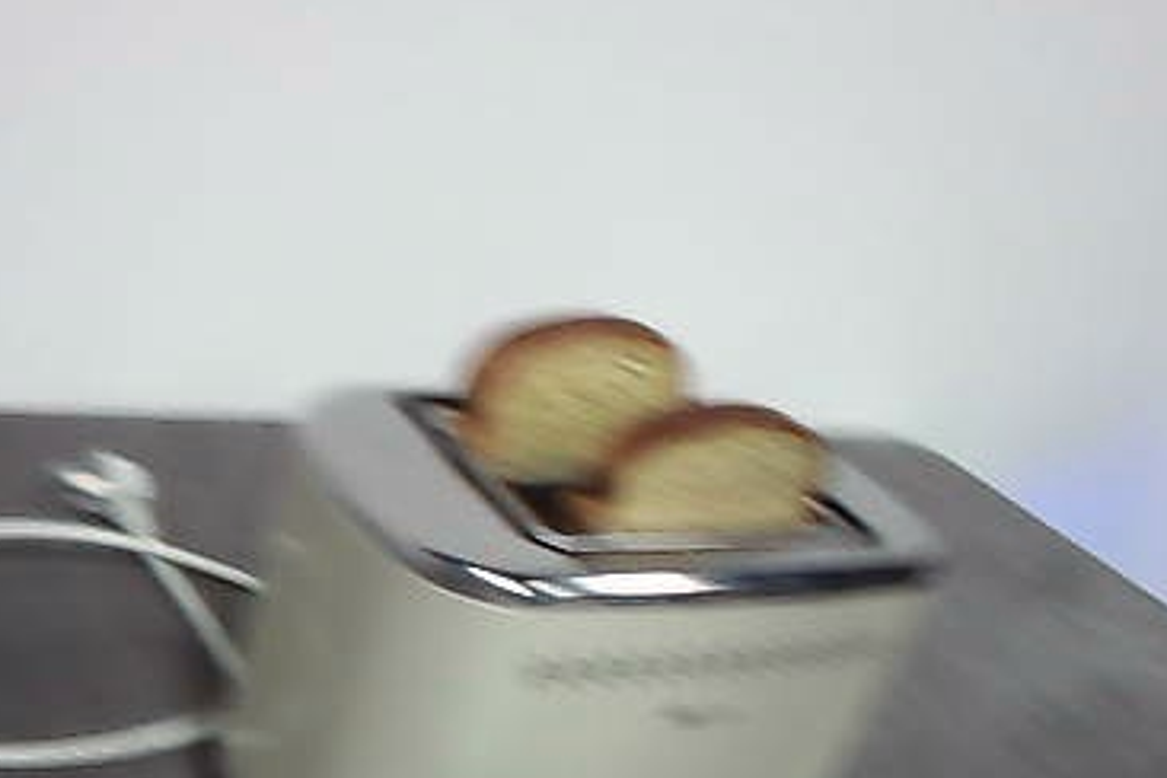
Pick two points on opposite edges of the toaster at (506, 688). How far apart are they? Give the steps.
Physical span: about 24.9 cm
Edge pixels: (248, 650), (860, 741)
Span in pixels = sqrt((860 - 248)^2 + (741 - 650)^2) = 619 px
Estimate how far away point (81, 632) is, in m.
0.687
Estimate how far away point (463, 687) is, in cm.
46.9
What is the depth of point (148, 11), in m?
0.781
